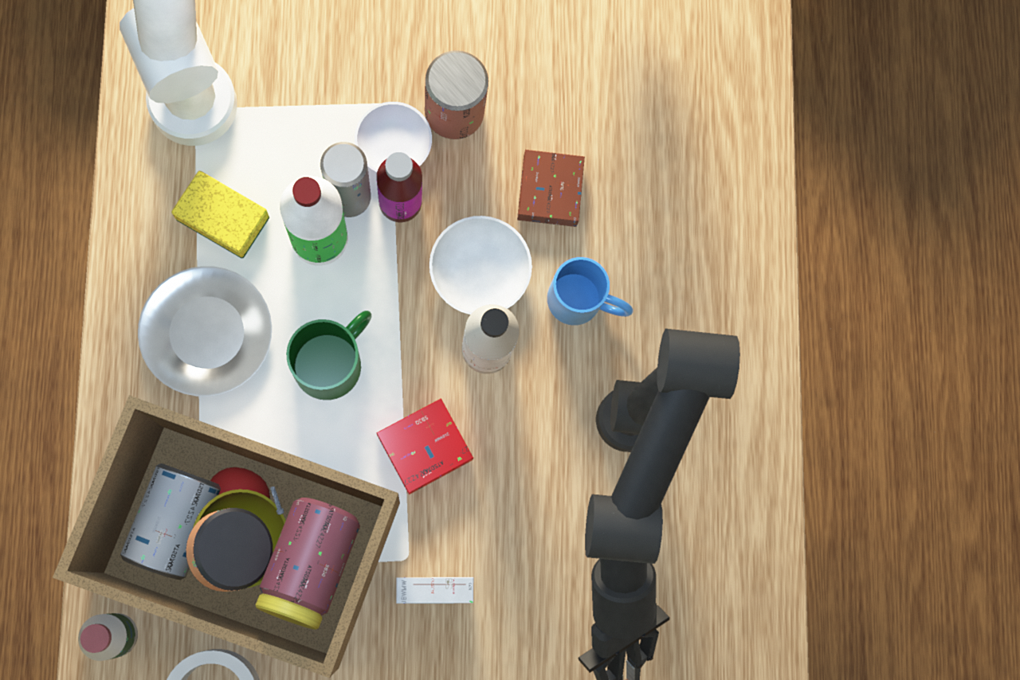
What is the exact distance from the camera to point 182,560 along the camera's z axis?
1.443m

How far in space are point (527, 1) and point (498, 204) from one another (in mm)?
270

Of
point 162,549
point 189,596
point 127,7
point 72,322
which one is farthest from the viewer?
point 72,322

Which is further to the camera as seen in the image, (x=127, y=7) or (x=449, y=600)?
(x=127, y=7)

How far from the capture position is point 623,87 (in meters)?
1.698

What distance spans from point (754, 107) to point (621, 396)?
0.460 metres

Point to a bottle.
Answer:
[314,220]

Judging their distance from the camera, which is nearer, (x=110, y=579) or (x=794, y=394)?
(x=110, y=579)

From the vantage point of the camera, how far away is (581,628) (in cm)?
157.2

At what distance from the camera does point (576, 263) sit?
5.224 ft

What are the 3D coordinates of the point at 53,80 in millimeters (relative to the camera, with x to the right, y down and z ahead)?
(-776, -441, 2297)

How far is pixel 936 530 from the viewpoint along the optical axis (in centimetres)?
226.0

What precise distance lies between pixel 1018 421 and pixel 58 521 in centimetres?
160.5

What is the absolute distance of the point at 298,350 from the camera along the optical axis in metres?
1.593

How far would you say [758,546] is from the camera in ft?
5.262

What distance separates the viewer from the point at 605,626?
1.317 metres

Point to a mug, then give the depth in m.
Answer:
(327, 357), 1.603 m

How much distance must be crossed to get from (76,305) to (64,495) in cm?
31.3

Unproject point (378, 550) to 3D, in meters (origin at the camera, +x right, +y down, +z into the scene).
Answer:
(-0.142, 0.228, 1.458)
